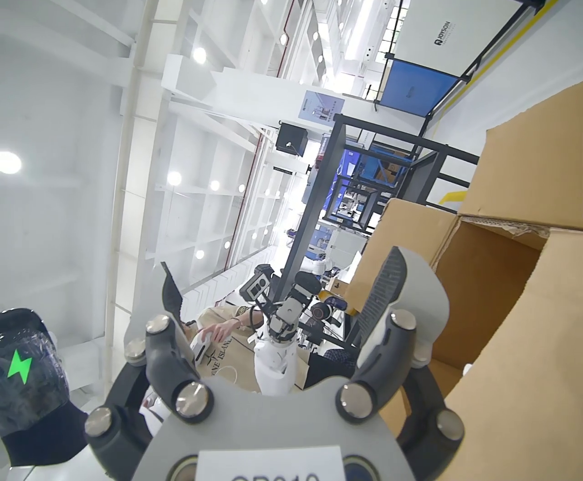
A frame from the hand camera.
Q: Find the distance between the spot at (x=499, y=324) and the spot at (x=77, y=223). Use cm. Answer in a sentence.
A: In the real scene, the spot at (x=499, y=324) and the spot at (x=77, y=223) are separated by 447 cm, point to point.
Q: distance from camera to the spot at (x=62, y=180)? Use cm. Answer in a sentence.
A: The camera's distance to the spot at (x=62, y=180) comes out to 281 cm.
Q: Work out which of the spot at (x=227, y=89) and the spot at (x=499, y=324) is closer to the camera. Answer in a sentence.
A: Of the spot at (x=227, y=89) and the spot at (x=499, y=324), the camera is closer to the spot at (x=499, y=324).
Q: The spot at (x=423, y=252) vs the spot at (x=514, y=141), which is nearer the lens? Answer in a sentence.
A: From the camera's viewpoint, the closer of the spot at (x=423, y=252) and the spot at (x=514, y=141) is the spot at (x=514, y=141).
